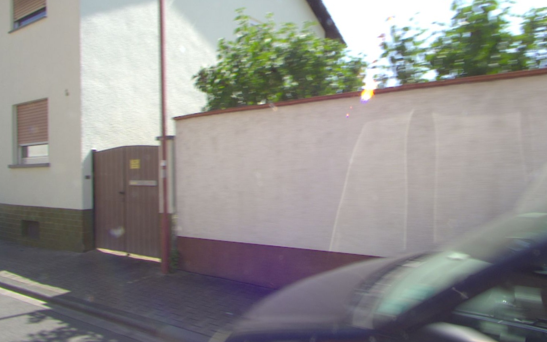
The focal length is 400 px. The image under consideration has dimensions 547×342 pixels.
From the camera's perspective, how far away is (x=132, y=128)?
27.5 feet

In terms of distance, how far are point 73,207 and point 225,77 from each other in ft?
13.7

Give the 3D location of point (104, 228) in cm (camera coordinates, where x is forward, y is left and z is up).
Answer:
(753, 302, -100)

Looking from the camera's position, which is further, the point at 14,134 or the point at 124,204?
the point at 14,134

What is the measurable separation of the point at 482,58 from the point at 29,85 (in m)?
8.85

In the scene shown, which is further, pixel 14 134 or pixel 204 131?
pixel 14 134

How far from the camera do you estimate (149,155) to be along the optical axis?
6680 millimetres

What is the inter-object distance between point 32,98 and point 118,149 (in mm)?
2918

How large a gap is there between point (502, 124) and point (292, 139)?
7.67 ft

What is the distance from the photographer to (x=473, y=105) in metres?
3.60

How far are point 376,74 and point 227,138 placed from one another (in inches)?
83.7

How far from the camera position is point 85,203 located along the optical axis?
300 inches

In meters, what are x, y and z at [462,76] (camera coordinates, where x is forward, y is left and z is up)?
(4.26, -2.12, 1.02)

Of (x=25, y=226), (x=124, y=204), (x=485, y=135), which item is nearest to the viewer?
(x=485, y=135)

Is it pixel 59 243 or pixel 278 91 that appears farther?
pixel 59 243

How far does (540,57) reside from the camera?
388 centimetres

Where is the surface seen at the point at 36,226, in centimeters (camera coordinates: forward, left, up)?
(900, 497, -114)

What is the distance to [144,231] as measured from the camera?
6821mm

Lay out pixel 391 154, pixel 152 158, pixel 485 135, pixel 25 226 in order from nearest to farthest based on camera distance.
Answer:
pixel 485 135 → pixel 391 154 → pixel 152 158 → pixel 25 226

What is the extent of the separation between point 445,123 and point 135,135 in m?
6.48

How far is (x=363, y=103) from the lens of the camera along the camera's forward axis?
168 inches

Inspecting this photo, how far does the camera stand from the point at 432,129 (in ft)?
12.6

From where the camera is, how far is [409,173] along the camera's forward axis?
3.97 meters
